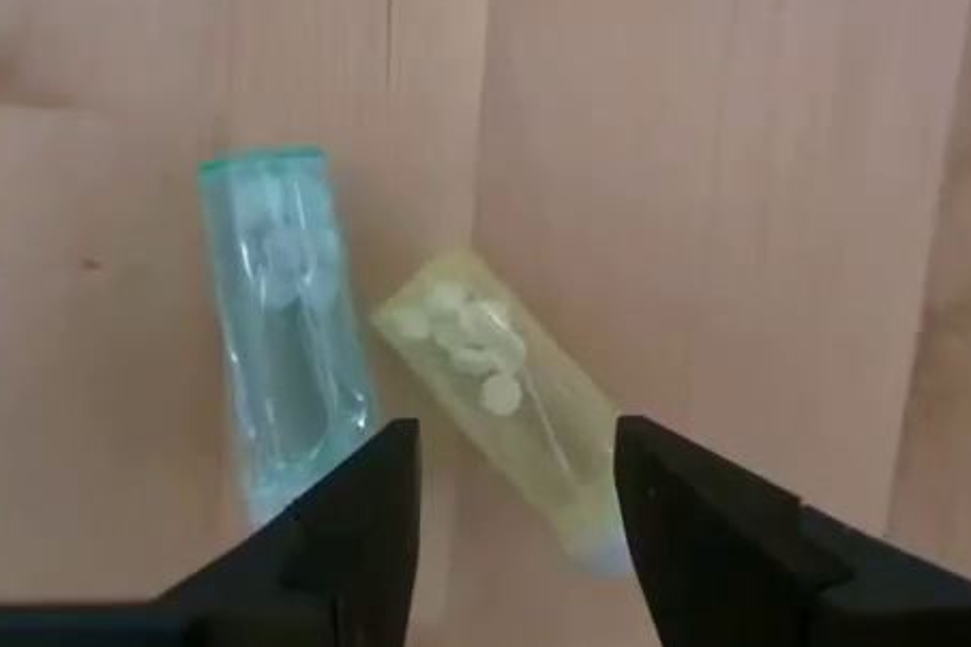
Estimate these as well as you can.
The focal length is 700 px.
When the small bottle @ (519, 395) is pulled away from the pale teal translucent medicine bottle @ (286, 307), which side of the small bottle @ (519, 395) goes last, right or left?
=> left
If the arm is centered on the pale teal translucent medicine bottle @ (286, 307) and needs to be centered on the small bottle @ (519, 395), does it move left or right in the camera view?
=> right
